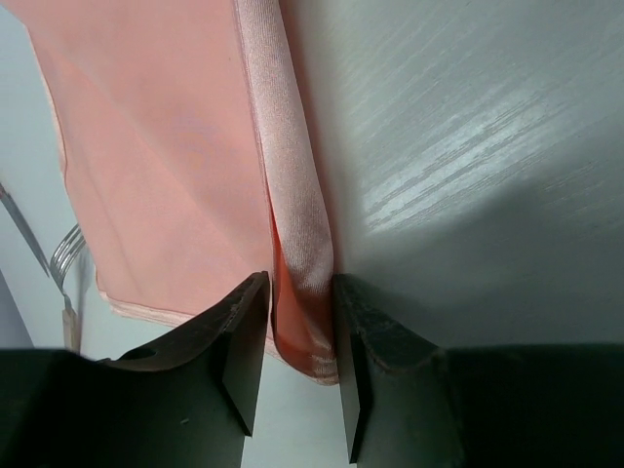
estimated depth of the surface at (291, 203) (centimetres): 13
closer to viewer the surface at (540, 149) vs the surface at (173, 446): surface at (173, 446)
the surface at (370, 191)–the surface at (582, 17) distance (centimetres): 7
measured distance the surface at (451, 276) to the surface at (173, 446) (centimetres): 9
